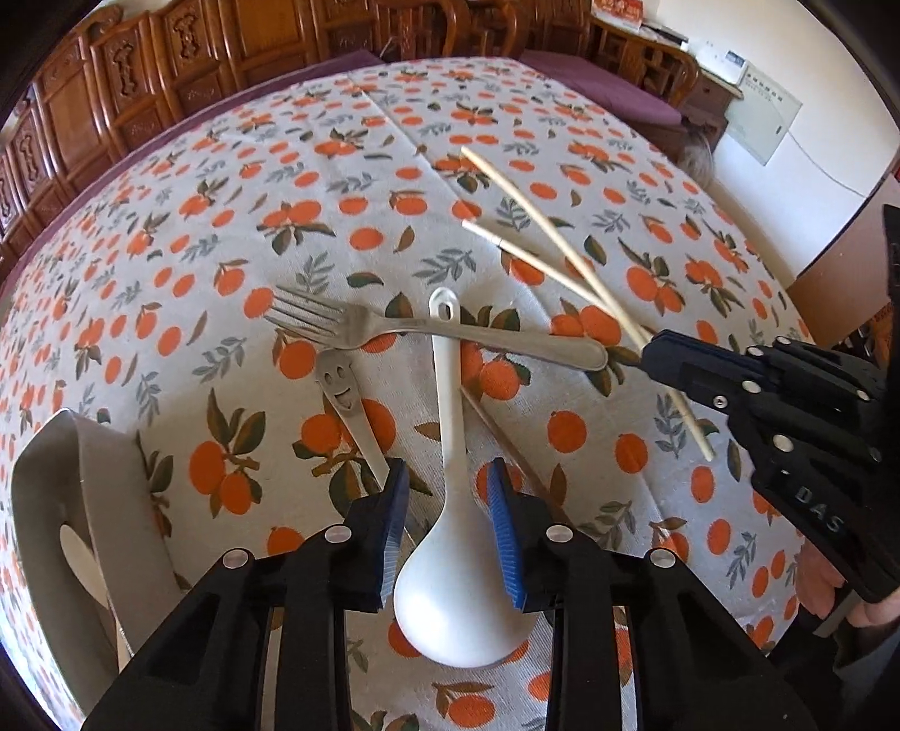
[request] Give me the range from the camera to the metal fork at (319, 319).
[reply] Approximately 17.5 centimeters
